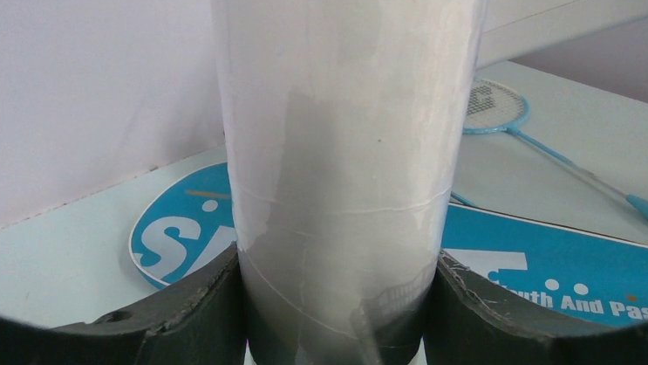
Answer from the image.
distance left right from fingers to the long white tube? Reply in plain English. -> Maybe 0.003 meters right.
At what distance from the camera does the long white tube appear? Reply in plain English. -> 0.068 meters from the camera.
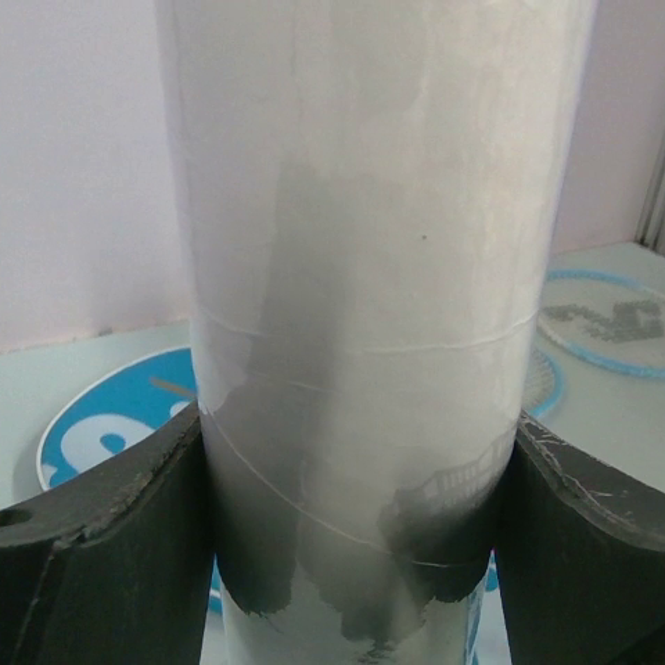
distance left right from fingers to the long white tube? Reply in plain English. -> Maybe 0.002 meters right.
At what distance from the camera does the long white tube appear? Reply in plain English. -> 0.068 meters from the camera.
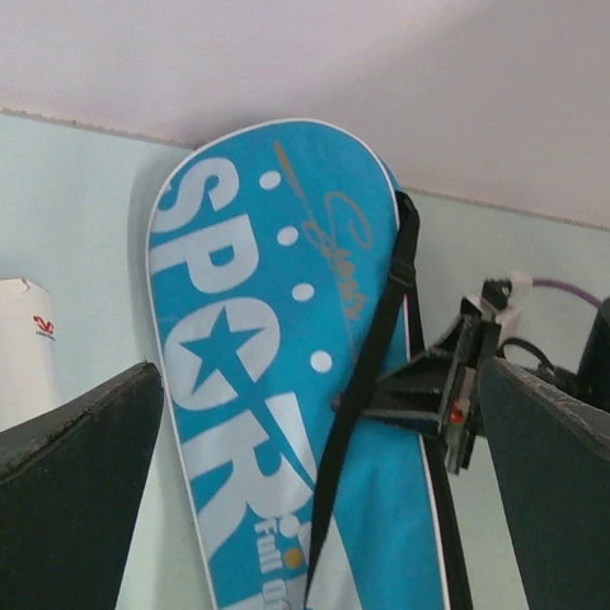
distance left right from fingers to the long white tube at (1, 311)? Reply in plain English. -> Maybe 0.220 meters left.
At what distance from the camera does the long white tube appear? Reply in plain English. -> 0.374 meters from the camera.
